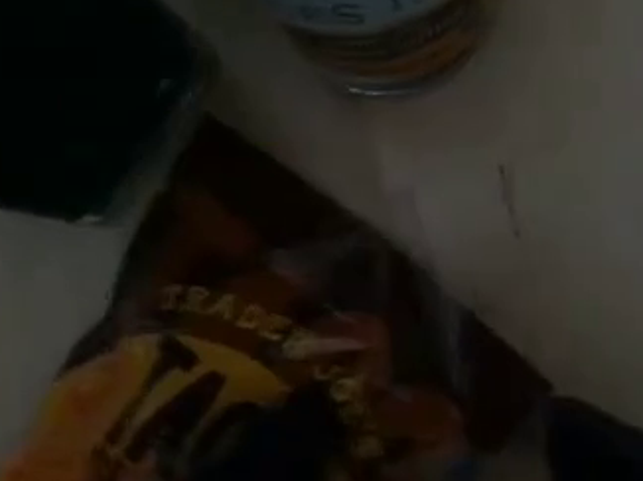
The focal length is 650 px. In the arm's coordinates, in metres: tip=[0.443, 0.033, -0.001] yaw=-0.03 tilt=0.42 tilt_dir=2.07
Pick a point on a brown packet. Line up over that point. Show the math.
Brown packet: at (269, 304)
Spot straight below the gripper: (447, 420)
Error right in the image ~ -0.026 m
Error up in the image ~ 0.019 m
Image right, in the arm's axes = (cos(yaw), sin(yaw)) = (cos(-0.03), sin(-0.03)) = (1.000, -0.030)
Image up, in the arm's axes = (-sin(yaw), cos(yaw)) = (0.030, 1.000)
Move = error right * image right + error up * image up = -0.026 * (1.000, -0.030) + 0.019 * (0.030, 1.000) = (-0.025, 0.020) m
Target = tip + move = (0.443, 0.033) + (-0.025, 0.020) = (0.418, 0.053) m
Length of the move = sqrt((-0.025)**2 + 0.020**2) = 0.032 m
Lined up to begin with (within 0.02 m)? 0.032 >= 0.02, so no
